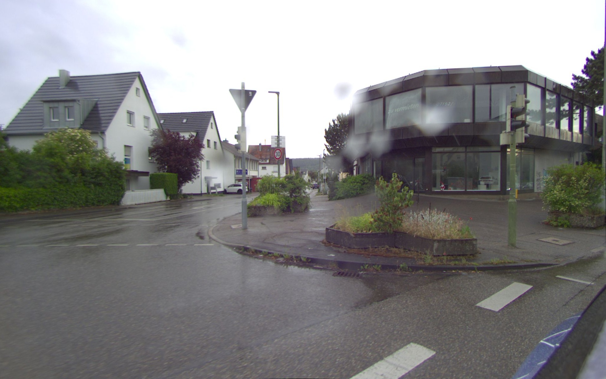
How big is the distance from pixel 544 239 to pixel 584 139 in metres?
20.8

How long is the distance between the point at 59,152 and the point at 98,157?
15.0ft

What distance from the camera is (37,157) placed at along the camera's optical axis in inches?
638

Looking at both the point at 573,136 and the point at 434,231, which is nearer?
the point at 434,231

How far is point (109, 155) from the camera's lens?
24749 mm

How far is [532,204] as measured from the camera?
16130 millimetres

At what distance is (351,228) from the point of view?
6.96 m

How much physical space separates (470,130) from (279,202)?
39.6 feet

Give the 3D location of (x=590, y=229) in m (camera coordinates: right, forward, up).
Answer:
(8.56, 9.19, -1.23)

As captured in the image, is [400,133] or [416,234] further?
[400,133]

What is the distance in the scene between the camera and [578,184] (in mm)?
10350

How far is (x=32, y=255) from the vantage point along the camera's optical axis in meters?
6.48

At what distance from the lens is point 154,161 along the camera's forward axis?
3086 cm

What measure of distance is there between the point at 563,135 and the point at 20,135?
3983cm

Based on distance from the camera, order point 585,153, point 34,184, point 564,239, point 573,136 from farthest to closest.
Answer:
point 585,153
point 573,136
point 34,184
point 564,239

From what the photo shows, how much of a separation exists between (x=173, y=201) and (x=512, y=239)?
1068 inches

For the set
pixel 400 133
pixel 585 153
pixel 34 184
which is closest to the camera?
pixel 34 184

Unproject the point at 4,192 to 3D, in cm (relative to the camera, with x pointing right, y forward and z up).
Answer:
(-1327, 1414, -27)

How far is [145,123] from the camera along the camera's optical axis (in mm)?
29770

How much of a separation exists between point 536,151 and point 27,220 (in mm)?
29142

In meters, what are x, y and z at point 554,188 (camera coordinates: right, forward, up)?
(8.70, 10.66, -0.07)

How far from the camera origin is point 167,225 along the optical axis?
11.2 metres

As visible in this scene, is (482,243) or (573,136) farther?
(573,136)
